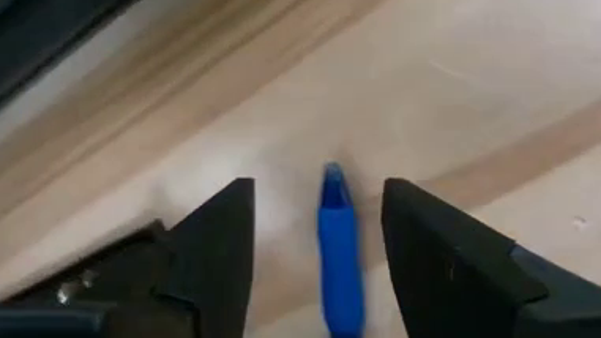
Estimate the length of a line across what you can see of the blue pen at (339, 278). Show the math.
Actual size ~ 1.1 cm
Endpoints: (321, 280), (362, 277)
Apparent size = sqrt((362 - 321)**2 + (280 - 277)**2) = 41 px
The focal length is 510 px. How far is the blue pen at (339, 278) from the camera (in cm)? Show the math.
Distance = focal length * actual size / apparent size = 510 * 1.1 / 41 = 13.7 cm
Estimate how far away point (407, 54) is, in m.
0.124
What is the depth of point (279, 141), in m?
0.134
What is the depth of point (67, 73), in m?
0.139
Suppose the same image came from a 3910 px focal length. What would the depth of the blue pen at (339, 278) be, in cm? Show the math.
Distance = focal length * actual size / apparent size = 3910 * 1.1 / 41 = 104.9 cm
